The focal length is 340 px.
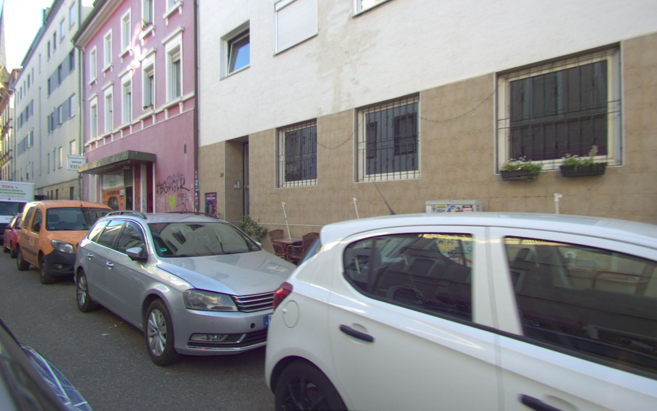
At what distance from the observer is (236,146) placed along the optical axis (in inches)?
399

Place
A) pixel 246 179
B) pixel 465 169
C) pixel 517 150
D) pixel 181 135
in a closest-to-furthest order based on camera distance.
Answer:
pixel 517 150
pixel 465 169
pixel 246 179
pixel 181 135

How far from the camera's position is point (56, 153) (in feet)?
81.4

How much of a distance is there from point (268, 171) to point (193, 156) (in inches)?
147

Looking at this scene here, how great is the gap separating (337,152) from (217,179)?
4587 millimetres

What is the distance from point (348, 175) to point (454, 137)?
2182 millimetres

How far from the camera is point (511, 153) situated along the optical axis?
509cm

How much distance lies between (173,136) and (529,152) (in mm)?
10924

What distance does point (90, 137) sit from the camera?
62.3 feet

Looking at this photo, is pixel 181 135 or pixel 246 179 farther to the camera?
pixel 181 135

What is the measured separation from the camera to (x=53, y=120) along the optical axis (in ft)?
85.3

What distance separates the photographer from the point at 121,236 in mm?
4410

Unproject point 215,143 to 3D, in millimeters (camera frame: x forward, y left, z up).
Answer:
(10174, 3219, 1752)

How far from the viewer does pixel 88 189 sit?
1900cm

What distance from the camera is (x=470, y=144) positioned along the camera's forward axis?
526 centimetres

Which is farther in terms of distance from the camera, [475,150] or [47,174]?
[47,174]

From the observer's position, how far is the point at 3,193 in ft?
57.5

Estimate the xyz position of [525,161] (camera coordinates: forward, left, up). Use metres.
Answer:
(4.61, -2.72, 0.56)

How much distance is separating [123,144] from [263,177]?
10064 mm

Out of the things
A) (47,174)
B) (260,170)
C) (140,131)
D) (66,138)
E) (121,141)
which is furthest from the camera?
(47,174)

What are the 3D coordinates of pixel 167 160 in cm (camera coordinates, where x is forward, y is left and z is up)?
(1227, 562, 154)

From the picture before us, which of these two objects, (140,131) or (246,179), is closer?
(246,179)

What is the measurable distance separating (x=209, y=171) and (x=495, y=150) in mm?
8022
